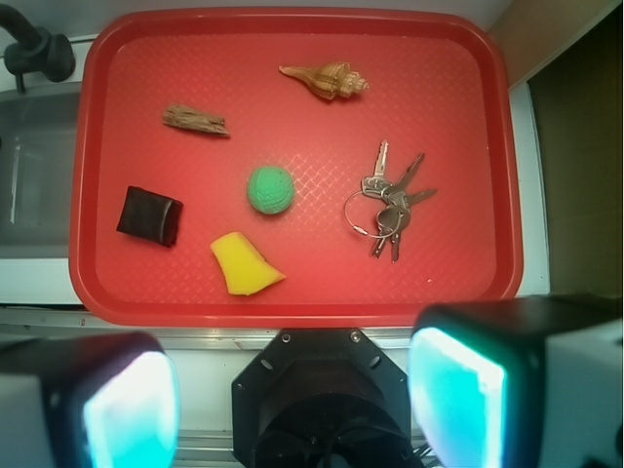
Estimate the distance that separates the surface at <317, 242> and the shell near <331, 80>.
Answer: Close to 14.7 centimetres.
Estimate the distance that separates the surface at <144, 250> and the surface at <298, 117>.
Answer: Close to 18.5 centimetres.
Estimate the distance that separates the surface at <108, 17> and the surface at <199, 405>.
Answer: Close to 38.0 centimetres.
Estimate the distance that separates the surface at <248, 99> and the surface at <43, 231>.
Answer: Close to 23.6 centimetres.
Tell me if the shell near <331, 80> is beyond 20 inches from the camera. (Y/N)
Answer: N
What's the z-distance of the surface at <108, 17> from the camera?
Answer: Its depth is about 29.2 centimetres.
